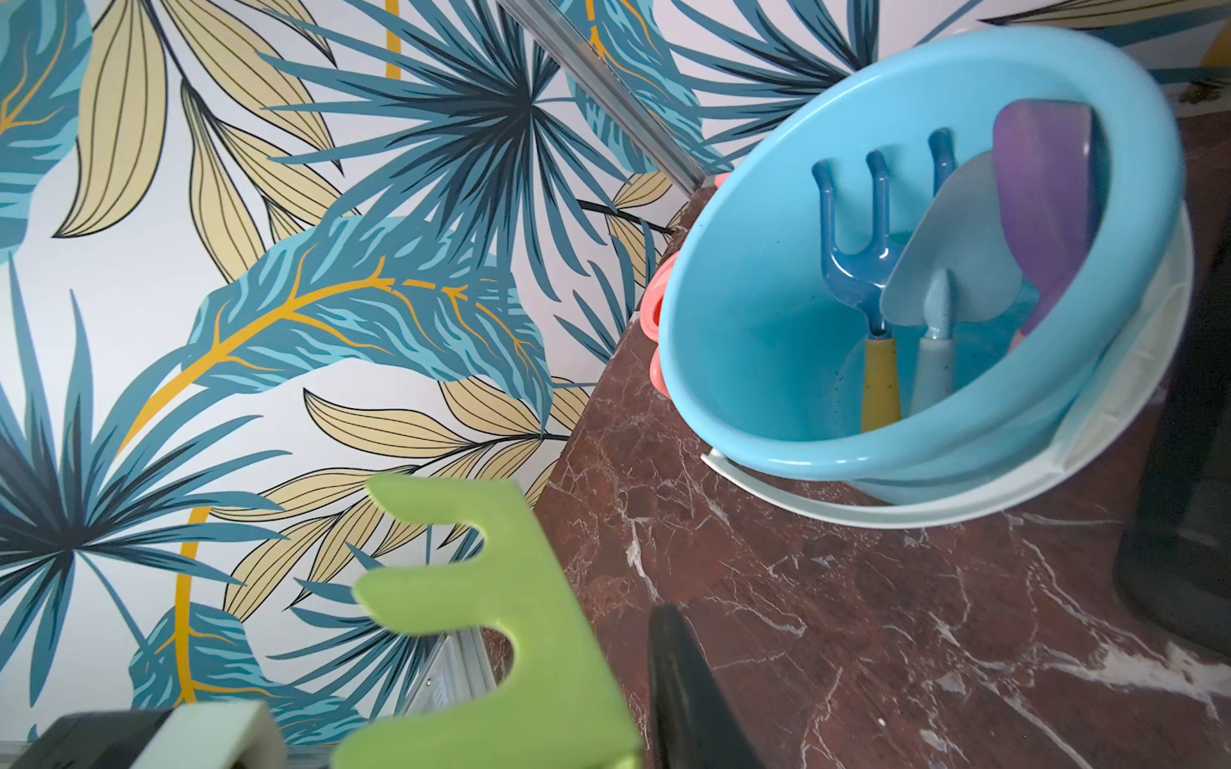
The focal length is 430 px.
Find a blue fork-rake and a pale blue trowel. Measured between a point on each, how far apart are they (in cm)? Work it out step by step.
Blue fork-rake: at (856, 273), depth ≈ 28.4 cm
Pale blue trowel: at (955, 281), depth ≈ 25.5 cm
Offset across the image ≈ 4.3 cm
Depth offset = 28.4 - 25.5 = 2.9 cm
Total distance = √(offset across the image² + depth offset²) = √(4.3² + 2.9²) = 5.2 cm
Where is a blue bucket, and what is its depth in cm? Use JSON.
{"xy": [763, 343], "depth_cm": 33.4}
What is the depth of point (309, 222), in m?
0.497
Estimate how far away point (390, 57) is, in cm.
49.8
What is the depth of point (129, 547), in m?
0.493
